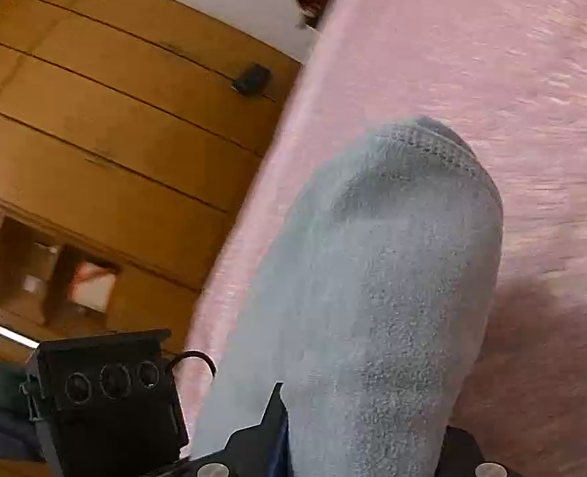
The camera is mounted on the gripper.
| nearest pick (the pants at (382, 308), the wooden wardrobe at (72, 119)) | The pants |
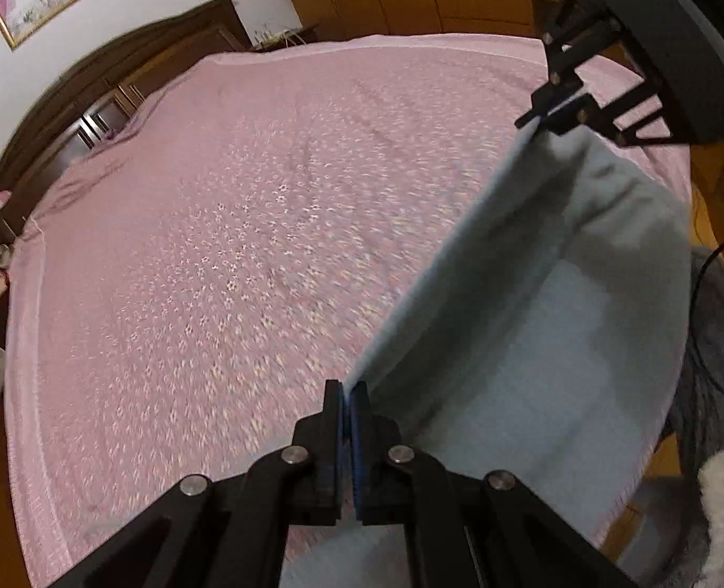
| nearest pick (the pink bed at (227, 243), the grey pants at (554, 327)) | The grey pants |
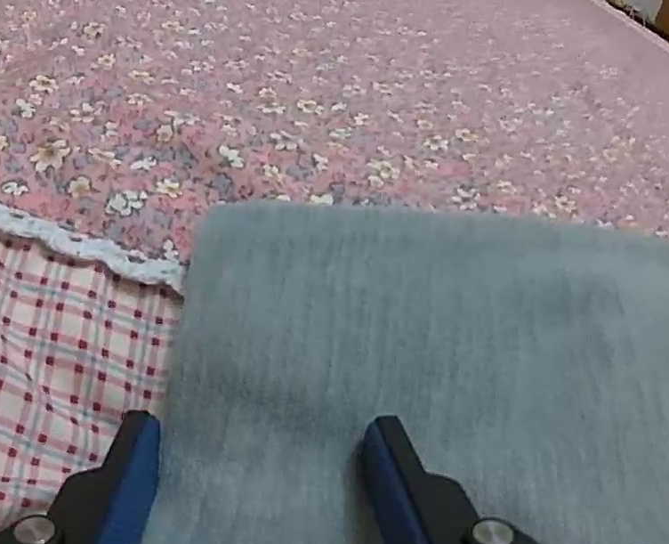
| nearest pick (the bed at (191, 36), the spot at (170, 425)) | The spot at (170, 425) |
